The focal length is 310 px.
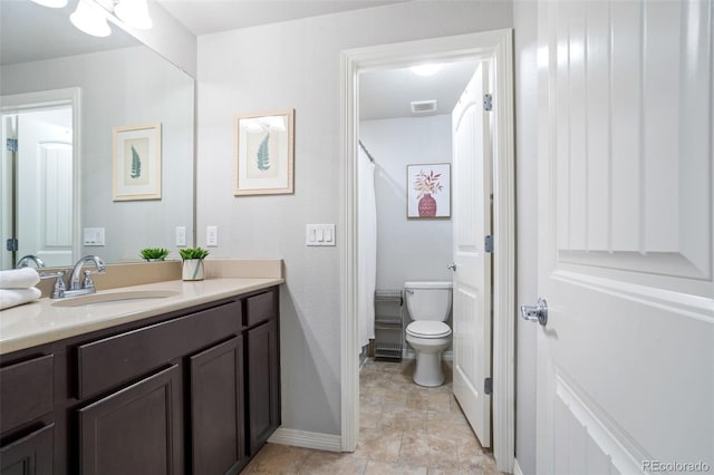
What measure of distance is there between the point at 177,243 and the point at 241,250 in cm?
37

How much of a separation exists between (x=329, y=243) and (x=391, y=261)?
5.05 ft

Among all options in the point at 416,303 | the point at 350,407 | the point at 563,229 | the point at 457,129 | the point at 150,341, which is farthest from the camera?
the point at 416,303

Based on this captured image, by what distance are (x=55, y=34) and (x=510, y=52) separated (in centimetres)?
198

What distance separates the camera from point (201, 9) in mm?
1713

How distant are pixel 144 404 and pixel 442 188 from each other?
9.08 feet

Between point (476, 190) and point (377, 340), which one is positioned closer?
point (476, 190)

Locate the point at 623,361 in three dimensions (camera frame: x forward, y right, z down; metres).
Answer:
(0.48, 0.41, 0.19)

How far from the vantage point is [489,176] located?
64.2 inches

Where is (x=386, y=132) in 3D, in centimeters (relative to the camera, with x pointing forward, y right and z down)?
(319, 30, -108)

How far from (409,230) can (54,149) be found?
8.48 ft

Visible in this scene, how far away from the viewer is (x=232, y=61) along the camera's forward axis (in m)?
1.88

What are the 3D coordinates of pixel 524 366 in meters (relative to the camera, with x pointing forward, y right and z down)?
(1.38, 0.74, 0.57)

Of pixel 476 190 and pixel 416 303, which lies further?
pixel 416 303

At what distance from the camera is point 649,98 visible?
43 centimetres

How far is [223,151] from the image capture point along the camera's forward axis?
1898 millimetres

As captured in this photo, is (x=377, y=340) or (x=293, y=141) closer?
(x=293, y=141)

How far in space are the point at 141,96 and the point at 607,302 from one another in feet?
6.83

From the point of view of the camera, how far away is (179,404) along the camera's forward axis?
1085 millimetres

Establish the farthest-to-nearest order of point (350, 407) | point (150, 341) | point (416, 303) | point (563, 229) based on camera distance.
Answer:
point (416, 303)
point (350, 407)
point (150, 341)
point (563, 229)

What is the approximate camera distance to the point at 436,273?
3074 mm

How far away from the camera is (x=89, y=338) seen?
0.81 m

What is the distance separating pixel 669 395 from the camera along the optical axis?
0.39 metres
